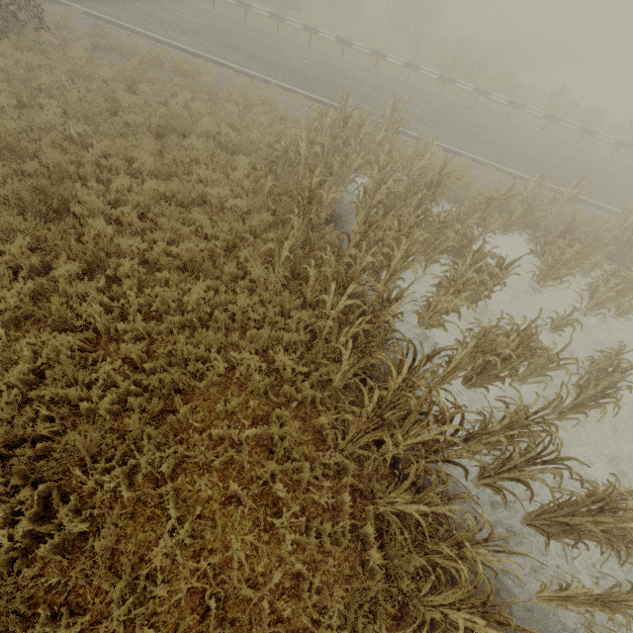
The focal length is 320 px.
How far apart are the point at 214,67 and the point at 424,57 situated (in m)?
15.4

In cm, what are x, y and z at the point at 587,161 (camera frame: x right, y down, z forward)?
(1322, -753, 1541)

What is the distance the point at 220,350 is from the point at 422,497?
12.2 feet

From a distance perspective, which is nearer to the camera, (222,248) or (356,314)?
(356,314)

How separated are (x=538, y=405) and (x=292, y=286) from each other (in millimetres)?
5811

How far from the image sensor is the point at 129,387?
4.48 metres

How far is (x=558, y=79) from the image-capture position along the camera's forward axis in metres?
34.2

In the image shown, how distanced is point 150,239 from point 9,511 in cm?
471

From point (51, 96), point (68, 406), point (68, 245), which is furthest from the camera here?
point (51, 96)

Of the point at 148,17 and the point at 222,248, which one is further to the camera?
the point at 148,17

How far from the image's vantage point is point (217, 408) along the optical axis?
4.52 metres

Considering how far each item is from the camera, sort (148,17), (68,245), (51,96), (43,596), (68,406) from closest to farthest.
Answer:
(43,596)
(68,406)
(68,245)
(51,96)
(148,17)

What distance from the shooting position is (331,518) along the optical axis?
14.1 feet

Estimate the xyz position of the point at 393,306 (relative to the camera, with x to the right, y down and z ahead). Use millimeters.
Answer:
(1208, -164, 4988)

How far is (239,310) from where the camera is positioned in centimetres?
551

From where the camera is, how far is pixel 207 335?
5.18m

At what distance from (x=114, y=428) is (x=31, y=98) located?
979 cm

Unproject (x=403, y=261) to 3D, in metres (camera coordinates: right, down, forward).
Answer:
(1.72, -1.09, 6.29)

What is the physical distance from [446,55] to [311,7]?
14134 mm

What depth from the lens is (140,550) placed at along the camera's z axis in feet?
12.1

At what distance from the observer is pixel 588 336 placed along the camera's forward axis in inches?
349

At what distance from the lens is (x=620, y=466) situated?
635 centimetres

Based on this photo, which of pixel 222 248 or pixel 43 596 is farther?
pixel 222 248
